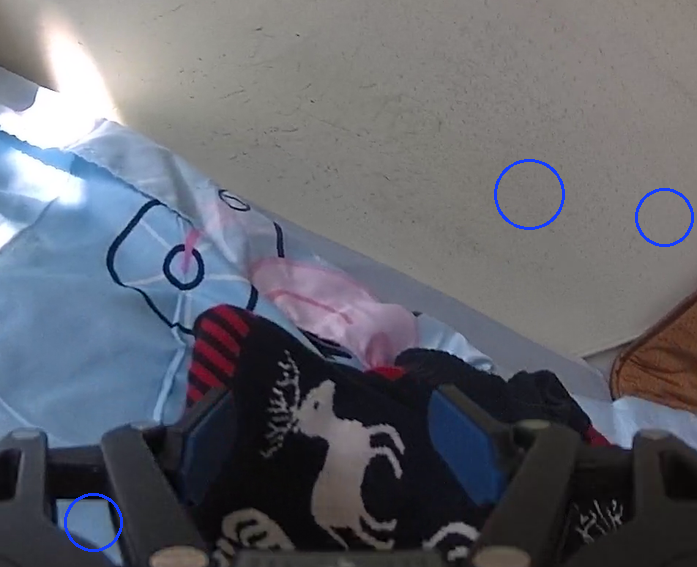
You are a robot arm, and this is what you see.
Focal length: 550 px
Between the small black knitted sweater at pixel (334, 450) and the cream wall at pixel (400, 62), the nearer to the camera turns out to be the small black knitted sweater.
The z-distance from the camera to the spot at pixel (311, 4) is 27.6 cm.
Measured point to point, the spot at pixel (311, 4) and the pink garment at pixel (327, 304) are 16.9 cm apart.
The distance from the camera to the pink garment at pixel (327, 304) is 30.2 cm.
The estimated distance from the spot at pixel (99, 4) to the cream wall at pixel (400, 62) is 18.2 cm.
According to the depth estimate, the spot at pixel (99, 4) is 26.4 cm from the camera.
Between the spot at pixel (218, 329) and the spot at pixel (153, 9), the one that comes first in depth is the spot at pixel (218, 329).
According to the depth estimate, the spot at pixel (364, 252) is 38.7 cm from the camera.
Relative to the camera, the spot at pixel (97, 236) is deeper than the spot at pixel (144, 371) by 3.9 cm.
